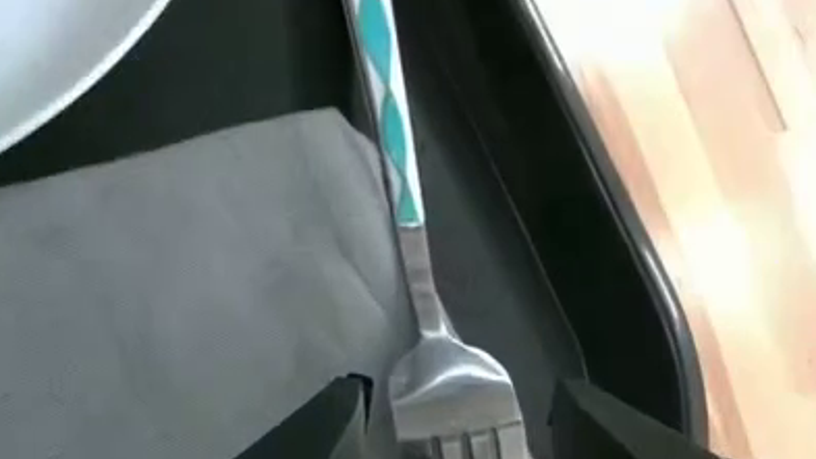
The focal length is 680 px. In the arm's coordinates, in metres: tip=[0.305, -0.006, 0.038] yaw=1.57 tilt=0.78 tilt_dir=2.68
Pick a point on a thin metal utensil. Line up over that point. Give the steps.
Thin metal utensil: at (451, 391)
Going straight down, the gripper lands at: (403, 433)
Offset right in the picture ≈ 0.010 m
Offset up in the picture ≈ 0.009 m
Picture right, in the arm's axes = (cos(yaw), sin(yaw)) = (cos(1.57), sin(1.57)) = (0.001, 1.000)
Picture up, in the arm's axes = (-sin(yaw), cos(yaw)) = (-1.000, 0.001)
Move = offset right × picture right + offset up × picture up = 0.010 × (0.001, 1.000) + 0.009 × (-1.000, 0.001) = (-0.009, 0.010) m
Goal = tip + move = (0.305, -0.006) + (-0.009, 0.010) = (0.296, 0.004) m
Length of the move = √((-0.009)² + 0.010²) = 0.013 m
Lined up already (within 0.02 m)? 0.013 < 0.02, so yes
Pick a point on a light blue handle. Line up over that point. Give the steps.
Light blue handle: at (405, 185)
Going straight down, the gripper lands at: (403, 433)
Offset right in the picture ≈ 0.002 m
Offset up in the picture ≈ 0.056 m
Picture right, in the arm's axes = (cos(yaw), sin(yaw)) = (cos(1.57), sin(1.57)) = (0.001, 1.000)
Picture up, in the arm's axes = (-sin(yaw), cos(yaw)) = (-1.000, 0.001)
Move = offset right × picture right + offset up × picture up = 0.002 × (0.001, 1.000) + 0.056 × (-1.000, 0.001) = (-0.056, 0.002) m
Goal = tip + move = (0.305, -0.006) + (-0.056, 0.002) = (0.249, -0.004) m
Length of the move = √((-0.056)² + 0.002²) = 0.056 m
Lined up already (within 0.02 m)? 0.056 ≥ 0.02, so no
